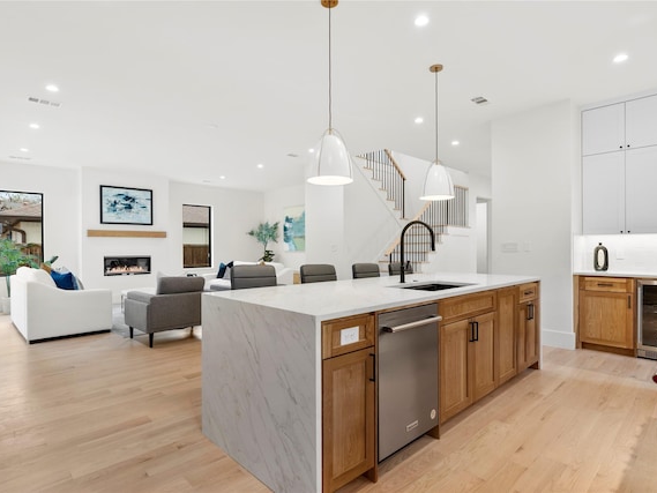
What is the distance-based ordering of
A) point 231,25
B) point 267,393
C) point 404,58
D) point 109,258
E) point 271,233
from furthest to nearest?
point 271,233 > point 109,258 > point 404,58 > point 231,25 > point 267,393

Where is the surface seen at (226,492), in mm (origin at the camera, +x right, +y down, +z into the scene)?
(-487, 1176, 1811)

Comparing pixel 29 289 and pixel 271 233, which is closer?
pixel 29 289

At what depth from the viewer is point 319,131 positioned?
5409 mm

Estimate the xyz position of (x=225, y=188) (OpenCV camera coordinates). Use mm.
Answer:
(-2742, -1537, 10087)

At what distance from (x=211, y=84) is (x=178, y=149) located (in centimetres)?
276

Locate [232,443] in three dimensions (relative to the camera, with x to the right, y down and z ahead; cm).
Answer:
(-53, 110, 211)

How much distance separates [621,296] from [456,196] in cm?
484

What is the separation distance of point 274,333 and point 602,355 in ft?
13.0

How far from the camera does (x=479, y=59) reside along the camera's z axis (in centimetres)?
335

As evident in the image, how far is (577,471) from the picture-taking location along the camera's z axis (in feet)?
6.55

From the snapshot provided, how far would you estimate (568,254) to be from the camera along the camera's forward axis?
427cm

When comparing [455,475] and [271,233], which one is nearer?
[455,475]

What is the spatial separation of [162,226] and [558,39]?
311 inches

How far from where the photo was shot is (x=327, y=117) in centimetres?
484

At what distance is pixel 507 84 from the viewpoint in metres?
3.87

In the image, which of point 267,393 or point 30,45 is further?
point 30,45

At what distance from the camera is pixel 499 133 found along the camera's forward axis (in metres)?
4.85

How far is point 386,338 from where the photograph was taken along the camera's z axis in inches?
76.5

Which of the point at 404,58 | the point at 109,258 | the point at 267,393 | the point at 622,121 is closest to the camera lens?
the point at 267,393

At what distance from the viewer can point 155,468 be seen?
6.58 feet

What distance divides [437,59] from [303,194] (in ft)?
21.2

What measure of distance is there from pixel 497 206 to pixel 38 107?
5.58 metres
